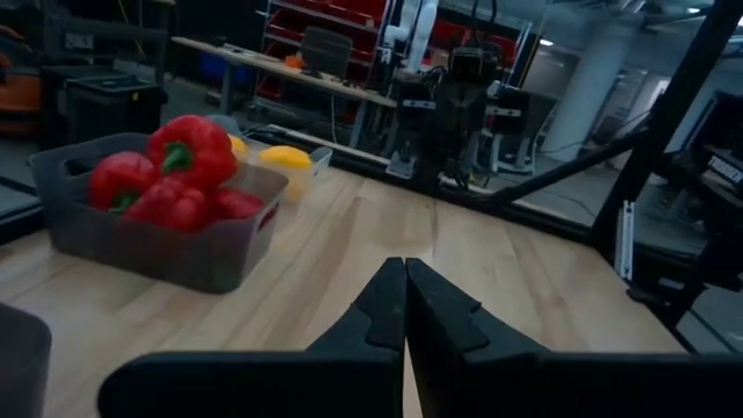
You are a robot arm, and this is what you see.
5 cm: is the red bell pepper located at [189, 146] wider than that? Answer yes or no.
Yes
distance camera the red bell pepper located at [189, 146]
Around 35.3 cm.
